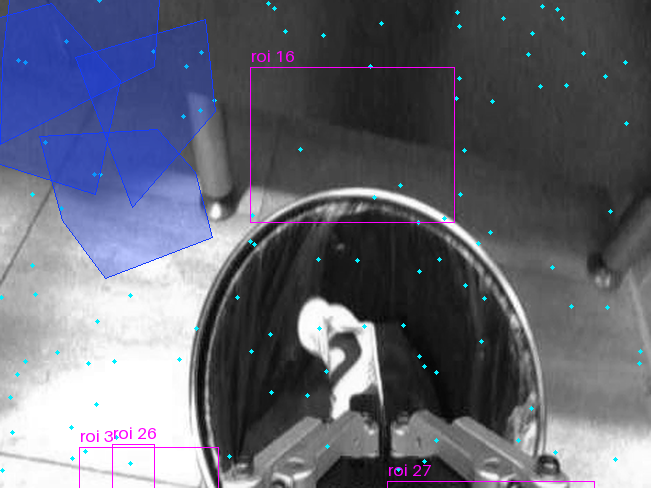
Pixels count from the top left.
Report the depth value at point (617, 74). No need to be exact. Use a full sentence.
Point (617, 74) has a depth from the camera of 16 inches.
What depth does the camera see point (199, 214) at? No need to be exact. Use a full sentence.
The camera sees point (199, 214) at a depth of 28 inches.
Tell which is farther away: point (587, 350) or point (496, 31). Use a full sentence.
When point (587, 350) and point (496, 31) are compared by camera distance, the farther is point (587, 350).
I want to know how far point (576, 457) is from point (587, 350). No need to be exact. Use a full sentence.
Measured in 3D, the distance from point (576, 457) to point (587, 350) is 5 inches.
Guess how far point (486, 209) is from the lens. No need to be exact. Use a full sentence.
The camera is separated from point (486, 209) by 30 inches.
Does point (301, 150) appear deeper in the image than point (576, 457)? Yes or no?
yes
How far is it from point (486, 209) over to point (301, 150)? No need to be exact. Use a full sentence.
Measured in 3D, the distance from point (486, 209) to point (301, 150) is 13 inches.
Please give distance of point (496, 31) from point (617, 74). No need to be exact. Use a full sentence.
As the crow flies, point (496, 31) to point (617, 74) is 5 inches.
